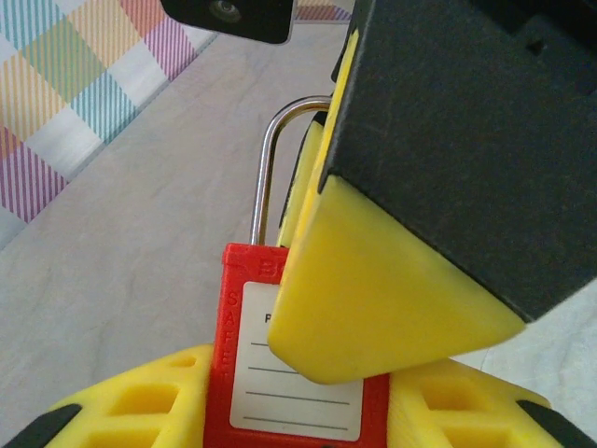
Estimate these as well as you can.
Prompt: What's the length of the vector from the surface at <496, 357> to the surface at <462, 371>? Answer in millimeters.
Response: 240

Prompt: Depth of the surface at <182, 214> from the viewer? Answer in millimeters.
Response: 461

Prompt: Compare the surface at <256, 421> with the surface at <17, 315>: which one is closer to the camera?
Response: surface at <256, 421>

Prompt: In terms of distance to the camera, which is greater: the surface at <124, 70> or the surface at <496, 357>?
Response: surface at <124, 70>

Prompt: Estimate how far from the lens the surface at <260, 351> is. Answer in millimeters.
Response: 75

